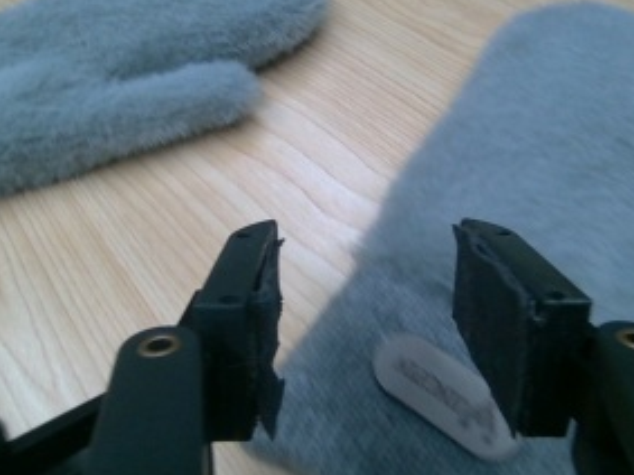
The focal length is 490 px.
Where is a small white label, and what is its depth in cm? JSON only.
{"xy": [440, 393], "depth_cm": 13.2}
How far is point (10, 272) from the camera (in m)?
0.175
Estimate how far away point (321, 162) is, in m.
0.196
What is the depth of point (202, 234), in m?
0.180
